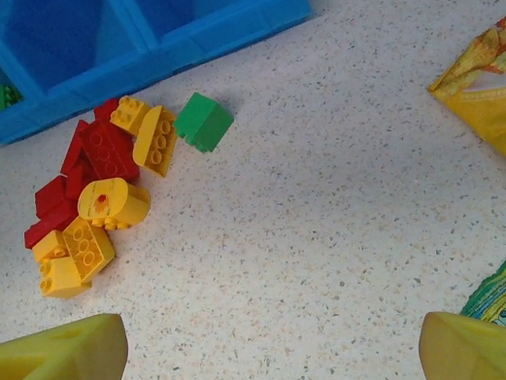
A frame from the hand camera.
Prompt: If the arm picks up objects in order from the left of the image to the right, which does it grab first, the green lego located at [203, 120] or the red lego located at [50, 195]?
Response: the red lego

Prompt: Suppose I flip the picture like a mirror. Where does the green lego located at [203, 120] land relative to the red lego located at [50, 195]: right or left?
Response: left

